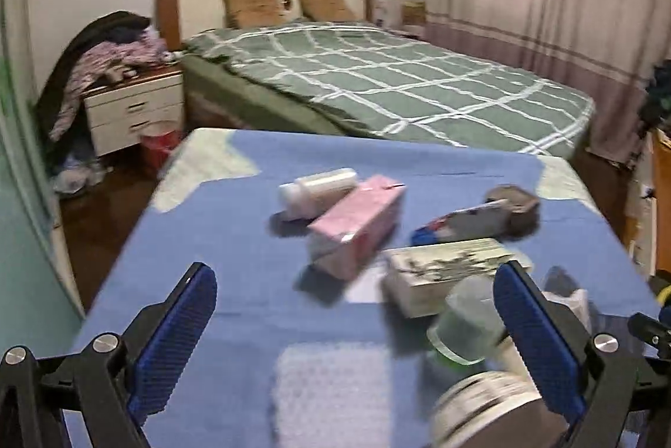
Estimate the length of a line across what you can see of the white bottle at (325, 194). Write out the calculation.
Physical span ≈ 8.6 cm
Edge pixels: (282, 204), (357, 187)
Span in pixels = √((357 − 282)² + (204 − 187)²) = 77 px
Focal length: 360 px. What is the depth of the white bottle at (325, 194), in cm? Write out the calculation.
Distance from the camera = focal length × physical span ÷ span in pixels = 360 × 8.6 ÷ 77 = 40.2 cm
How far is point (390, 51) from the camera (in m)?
2.323
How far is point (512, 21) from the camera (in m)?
2.860
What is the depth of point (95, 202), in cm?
154.8
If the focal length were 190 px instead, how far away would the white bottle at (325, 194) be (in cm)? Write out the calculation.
Distance from the camera = focal length × physical span ÷ span in pixels = 190 × 8.6 ÷ 77 = 21.2 cm
